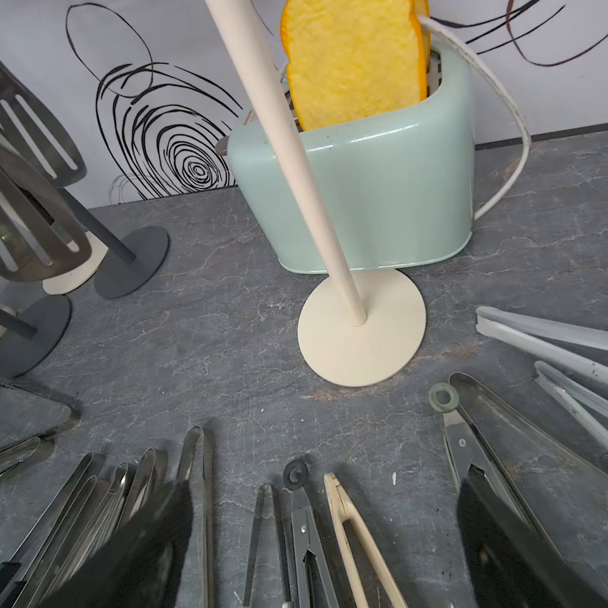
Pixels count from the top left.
[request] Which of the pole at 247,47 or the pale green toaster at 391,163 could a straight wire from the camera reach using the shorter length?
[reply] the pole
[request] To help a person at the camera spot the pale green toaster at 391,163, should I tell them it's left or right of the pole at 247,47?
[reply] right
[request] Suppose the pale green toaster at 391,163 and the pole at 247,47 were shifted, keeping their distances from the camera, so it looked straight through both. Which would be in front, the pale green toaster at 391,163 or the pole at 247,47?
[reply] the pole
[request] To keep a tool well away from the pole at 247,47, on which side of the pale green toaster at 391,163 should it wait, left or right in the image?
[reply] right
